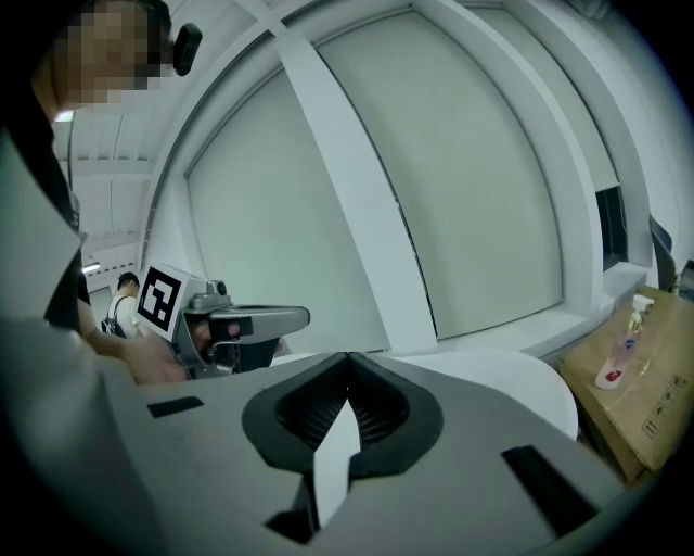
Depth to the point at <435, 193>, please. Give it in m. 0.678 meters
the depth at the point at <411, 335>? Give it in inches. 27.2 inches
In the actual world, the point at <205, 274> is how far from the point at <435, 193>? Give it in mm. 2079 millimeters
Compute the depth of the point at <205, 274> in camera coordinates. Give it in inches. 55.1 inches
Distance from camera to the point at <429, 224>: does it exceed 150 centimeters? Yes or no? no
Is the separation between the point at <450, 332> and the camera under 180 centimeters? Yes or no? yes
